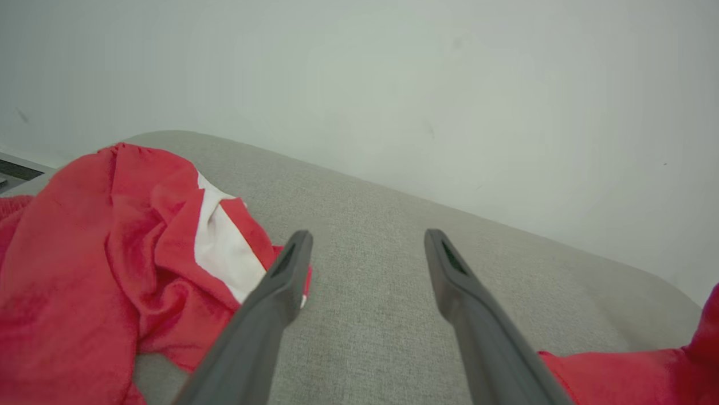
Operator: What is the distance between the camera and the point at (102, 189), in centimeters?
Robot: Roughly 22.3 centimeters.
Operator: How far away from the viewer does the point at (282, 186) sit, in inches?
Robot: It's roughly 13.5 inches from the lens.
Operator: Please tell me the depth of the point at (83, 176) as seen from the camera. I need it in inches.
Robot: 8.5 inches, roughly.
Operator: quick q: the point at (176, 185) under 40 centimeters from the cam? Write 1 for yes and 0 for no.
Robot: 1
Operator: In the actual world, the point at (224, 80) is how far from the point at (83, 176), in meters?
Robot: Looks like 0.403 meters.
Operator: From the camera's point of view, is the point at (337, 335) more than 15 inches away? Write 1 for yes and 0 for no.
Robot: 0
